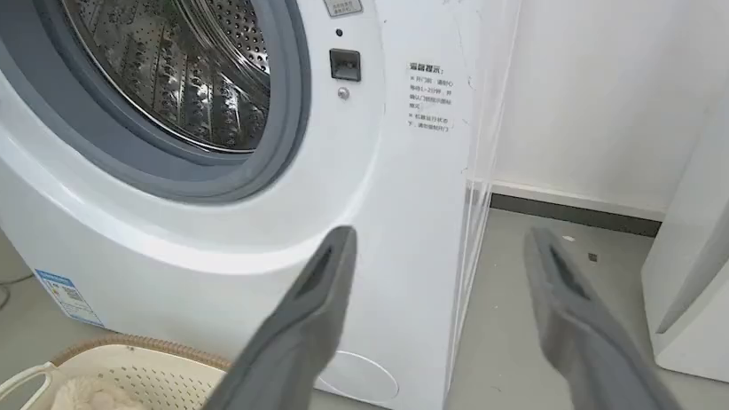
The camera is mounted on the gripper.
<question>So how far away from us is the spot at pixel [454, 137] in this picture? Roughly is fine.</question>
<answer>303 mm</answer>
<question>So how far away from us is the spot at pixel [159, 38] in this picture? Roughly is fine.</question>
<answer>614 mm</answer>
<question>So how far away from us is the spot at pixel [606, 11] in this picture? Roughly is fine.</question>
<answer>632 mm</answer>
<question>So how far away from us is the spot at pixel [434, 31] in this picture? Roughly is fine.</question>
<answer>267 mm</answer>
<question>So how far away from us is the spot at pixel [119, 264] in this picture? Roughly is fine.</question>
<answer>575 mm</answer>
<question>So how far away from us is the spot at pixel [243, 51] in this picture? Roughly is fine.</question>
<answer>649 mm</answer>
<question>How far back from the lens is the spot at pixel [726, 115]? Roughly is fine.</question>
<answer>476 mm</answer>
